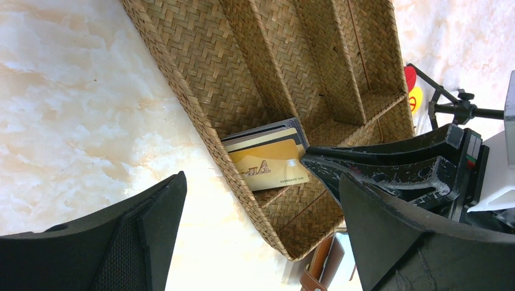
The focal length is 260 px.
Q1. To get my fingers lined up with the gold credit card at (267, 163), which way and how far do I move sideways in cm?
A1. 0.6 right

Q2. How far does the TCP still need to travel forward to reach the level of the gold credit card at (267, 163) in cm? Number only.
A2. 7.5

